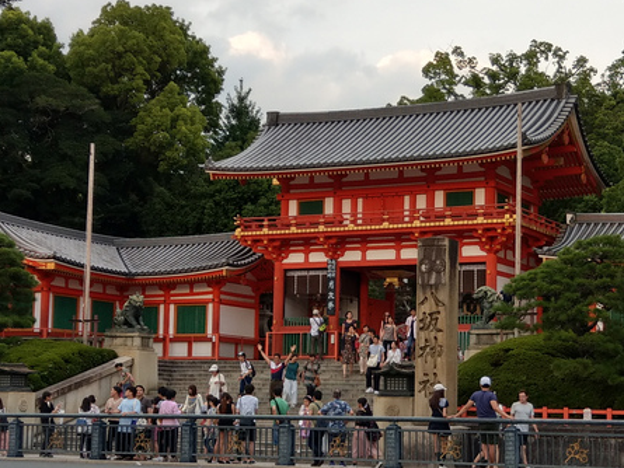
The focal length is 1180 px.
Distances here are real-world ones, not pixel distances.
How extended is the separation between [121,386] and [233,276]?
19.1m

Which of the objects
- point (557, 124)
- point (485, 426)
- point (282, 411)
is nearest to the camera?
point (485, 426)

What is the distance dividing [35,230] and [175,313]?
646 cm

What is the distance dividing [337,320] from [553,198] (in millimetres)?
11047

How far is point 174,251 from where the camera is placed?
160 ft

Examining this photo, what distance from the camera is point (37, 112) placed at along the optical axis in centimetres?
5642

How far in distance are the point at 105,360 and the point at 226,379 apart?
4043 mm

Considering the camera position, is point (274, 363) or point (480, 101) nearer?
point (274, 363)

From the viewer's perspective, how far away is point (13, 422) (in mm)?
24258

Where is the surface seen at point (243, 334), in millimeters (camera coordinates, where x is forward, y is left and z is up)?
(47136, 2751, -4021)

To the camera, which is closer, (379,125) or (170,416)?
(170,416)

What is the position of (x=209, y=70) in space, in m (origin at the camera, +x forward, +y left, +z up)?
(64.98, 5.60, 8.94)

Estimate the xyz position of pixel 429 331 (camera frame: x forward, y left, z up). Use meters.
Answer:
(23.80, -2.40, -1.98)

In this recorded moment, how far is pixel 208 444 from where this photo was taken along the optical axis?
72.9 ft

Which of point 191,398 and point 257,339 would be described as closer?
point 191,398

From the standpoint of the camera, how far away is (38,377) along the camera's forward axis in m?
33.8

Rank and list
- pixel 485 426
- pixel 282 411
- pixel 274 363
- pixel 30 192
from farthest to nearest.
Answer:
pixel 30 192, pixel 274 363, pixel 282 411, pixel 485 426

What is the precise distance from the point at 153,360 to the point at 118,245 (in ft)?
45.0

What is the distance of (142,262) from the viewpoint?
48.9 metres

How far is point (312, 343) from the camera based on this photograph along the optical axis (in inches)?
1645

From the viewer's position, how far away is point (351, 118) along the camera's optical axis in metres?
47.9

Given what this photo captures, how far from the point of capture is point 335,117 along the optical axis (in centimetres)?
4833

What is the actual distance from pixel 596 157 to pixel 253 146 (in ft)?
52.5
